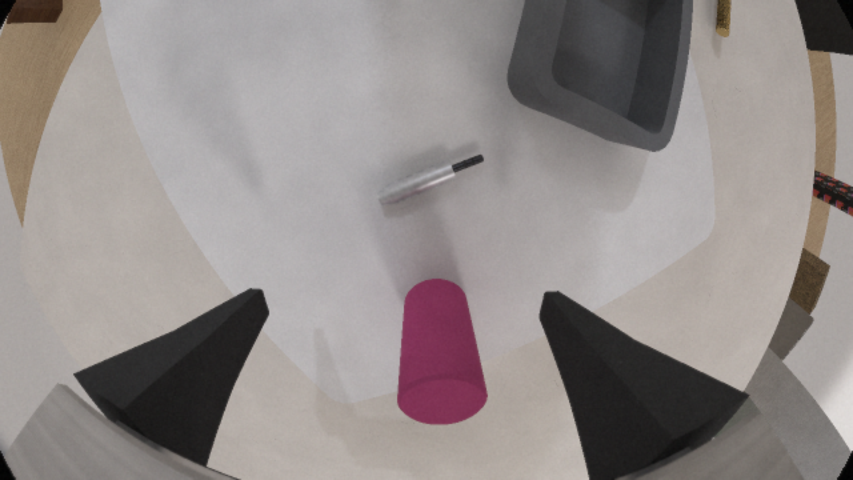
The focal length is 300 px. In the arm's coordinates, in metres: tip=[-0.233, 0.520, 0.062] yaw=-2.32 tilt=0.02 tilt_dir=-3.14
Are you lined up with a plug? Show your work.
Plug: pixel (424, 180)
Going straight down, the gripper lands at: (404, 255)
Offset right in the image ≈ 0.011 m
Offset up in the image ≈ 0.040 m
Image right, in the arm's axes = (cos(yaw), sin(yaw)) = (cos(-2.32), sin(-2.32)) = (-0.681, -0.732)
Image up, in the arm's axes = (-sin(yaw), cos(yaw)) = (0.732, -0.681)
Move = offset right × image right + offset up × image up = 0.011 × (-0.681, -0.732) + 0.040 × (0.732, -0.681) = (0.022, -0.035) m
Target = tip + move = (-0.233, 0.520) + (0.022, -0.035) = (-0.211, 0.485) m
Distance to move = √(0.022² + (-0.035)²) = 0.041 m
Lined up (within 0.02 m)? 0.041 ≥ 0.02, so no
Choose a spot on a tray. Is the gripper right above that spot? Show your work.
Tray: pixel (605, 66)
Going straight down, the gripper lands at: (404, 255)
Offset right in the image ≈ 0.096 m
Offset up in the image ≈ 0.098 m
Image right, in the arm's axes = (cos(yaw), sin(yaw)) = (cos(-2.32), sin(-2.32)) = (-0.681, -0.732)
Image up, in the arm's axes = (-sin(yaw), cos(yaw)) = (0.732, -0.681)
Move = offset right × image right + offset up × image up = 0.096 × (-0.681, -0.732) + 0.098 × (0.732, -0.681) = (0.006, -0.137) m
Target = tip + move = (-0.233, 0.520) + (0.006, -0.137) = (-0.227, 0.383) m
Distance to move = √(0.006² + (-0.137)²) = 0.137 m
Lined up (within 0.02 m)? 0.137 ≥ 0.02, so no
